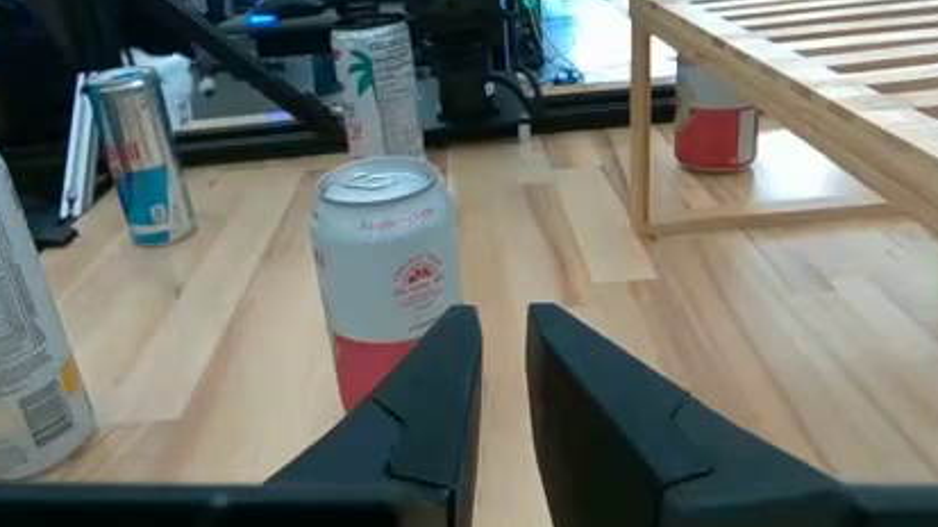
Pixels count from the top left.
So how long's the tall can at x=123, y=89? around 14.1 cm
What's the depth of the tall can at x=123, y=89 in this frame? around 54.8 cm
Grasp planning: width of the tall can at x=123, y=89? around 4.9 cm
